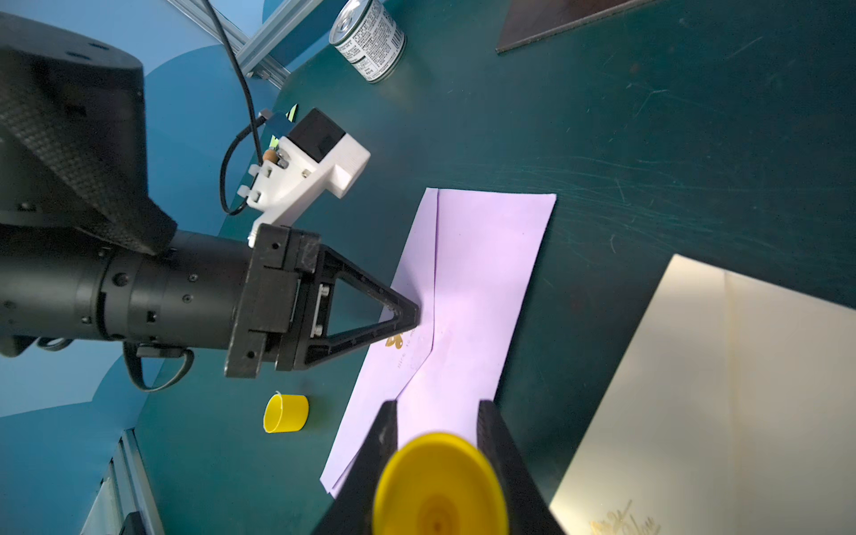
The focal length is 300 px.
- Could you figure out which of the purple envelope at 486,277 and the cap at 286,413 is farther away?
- The cap
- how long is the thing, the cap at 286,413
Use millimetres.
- Roughly 38 millimetres
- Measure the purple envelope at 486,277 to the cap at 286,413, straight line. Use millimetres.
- Roughly 194 millimetres
